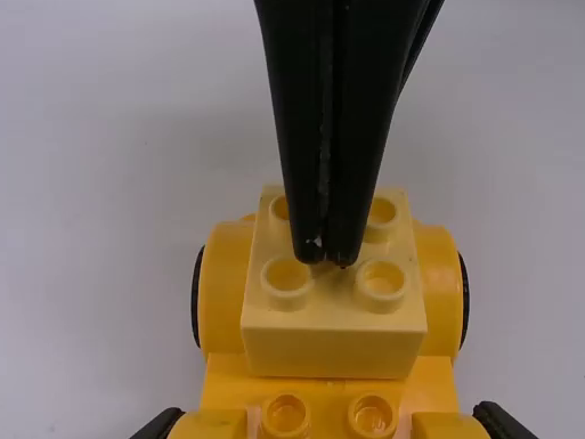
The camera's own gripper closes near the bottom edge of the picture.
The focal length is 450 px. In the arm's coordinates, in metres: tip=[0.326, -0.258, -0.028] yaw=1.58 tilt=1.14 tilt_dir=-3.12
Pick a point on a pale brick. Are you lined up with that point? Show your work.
Pale brick: pixel (334, 346)
Spot straight below the gripper: (329, 431)
Error right in the picture ≈ 0.002 m
Error up in the picture ≈ 0.008 m
Picture right, in the arm's axes = (cos(yaw), sin(yaw)) = (cos(1.58), sin(1.58)) = (-0.009, 1.000)
Picture up, in the arm's axes = (-sin(yaw), cos(yaw)) = (-1.000, -0.009)
Move = error right · picture right + error up · picture up = 0.002 · (-0.009, 1.000) + 0.008 · (-1.000, -0.009) = (-0.008, 0.002) m
Target = tip + move = (0.326, -0.258) + (-0.008, 0.002) = (0.318, -0.256) m
Distance to move = √((-0.008)² + 0.002²) = 0.008 m
Lined up (within 0.02 m)? 0.008 < 0.02, so yes
